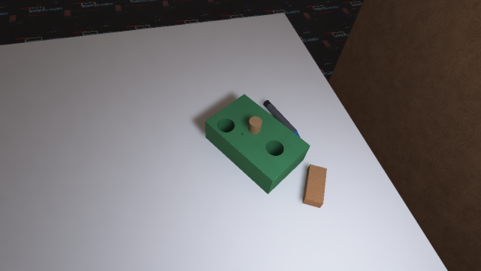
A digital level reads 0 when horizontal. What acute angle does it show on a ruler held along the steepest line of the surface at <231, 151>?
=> 90 degrees
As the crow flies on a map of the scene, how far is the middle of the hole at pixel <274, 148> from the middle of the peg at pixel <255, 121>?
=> 64 mm
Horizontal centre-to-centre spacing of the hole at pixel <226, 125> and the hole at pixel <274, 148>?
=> 119 mm
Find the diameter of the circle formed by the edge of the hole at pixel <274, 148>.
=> 39 mm
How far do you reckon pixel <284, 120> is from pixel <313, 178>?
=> 167 mm
